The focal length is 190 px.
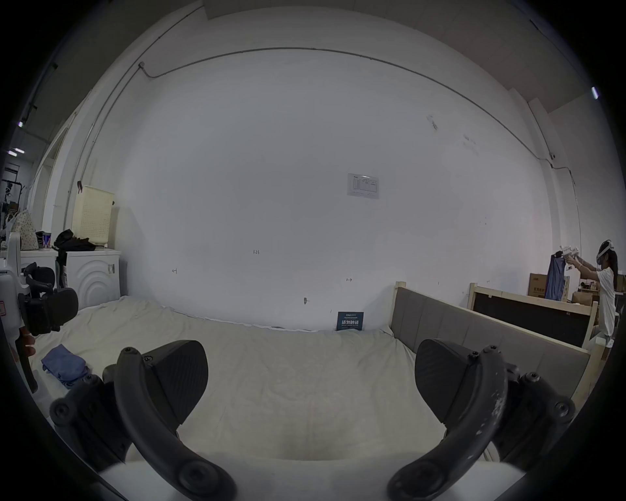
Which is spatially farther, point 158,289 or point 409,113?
point 409,113

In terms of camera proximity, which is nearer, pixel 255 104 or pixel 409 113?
pixel 255 104

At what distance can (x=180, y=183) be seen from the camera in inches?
43.61

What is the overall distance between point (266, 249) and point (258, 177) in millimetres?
483

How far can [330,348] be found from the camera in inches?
33.76

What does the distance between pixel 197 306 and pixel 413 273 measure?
5.116 feet

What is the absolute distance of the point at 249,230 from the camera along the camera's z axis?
1.14m

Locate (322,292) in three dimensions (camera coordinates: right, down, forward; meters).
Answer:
(0.062, 0.263, 1.169)

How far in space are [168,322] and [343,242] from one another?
1.19 meters

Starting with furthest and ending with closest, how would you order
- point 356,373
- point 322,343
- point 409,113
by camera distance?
point 409,113
point 322,343
point 356,373

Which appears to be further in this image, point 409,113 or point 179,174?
point 409,113

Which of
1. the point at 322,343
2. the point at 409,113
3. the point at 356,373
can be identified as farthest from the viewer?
the point at 409,113

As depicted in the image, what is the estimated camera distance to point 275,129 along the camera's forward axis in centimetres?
115.1

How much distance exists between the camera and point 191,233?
1.12 m

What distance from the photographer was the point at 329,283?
3.850 ft

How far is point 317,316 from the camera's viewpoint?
116.2 centimetres

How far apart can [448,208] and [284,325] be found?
1.55 m

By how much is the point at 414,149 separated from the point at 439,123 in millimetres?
580

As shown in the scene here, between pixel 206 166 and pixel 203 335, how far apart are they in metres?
1.13

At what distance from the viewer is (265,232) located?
1.15m

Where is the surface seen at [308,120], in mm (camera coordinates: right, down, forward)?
(-35, -974, 1168)

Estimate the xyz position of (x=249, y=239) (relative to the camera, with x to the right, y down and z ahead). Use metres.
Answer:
(-0.408, -0.074, 1.143)

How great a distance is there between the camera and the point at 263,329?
40.65 inches
